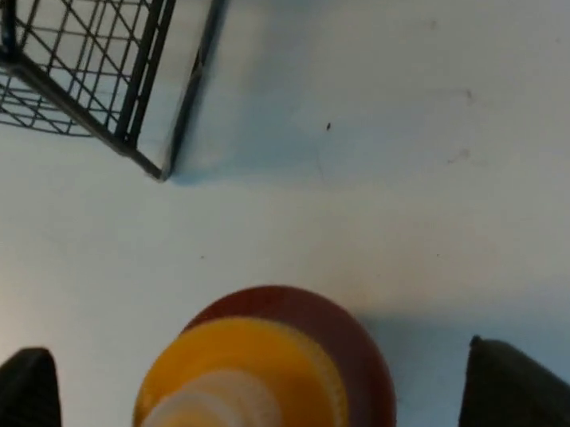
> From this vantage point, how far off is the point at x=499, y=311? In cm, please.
24.6 cm.
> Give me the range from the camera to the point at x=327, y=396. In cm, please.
10.3 cm.
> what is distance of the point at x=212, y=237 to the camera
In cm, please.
26.2 cm.
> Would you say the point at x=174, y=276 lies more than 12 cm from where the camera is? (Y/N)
Y.
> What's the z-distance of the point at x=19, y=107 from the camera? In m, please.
0.283 m.
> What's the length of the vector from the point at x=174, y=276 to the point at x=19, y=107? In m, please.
0.095 m.
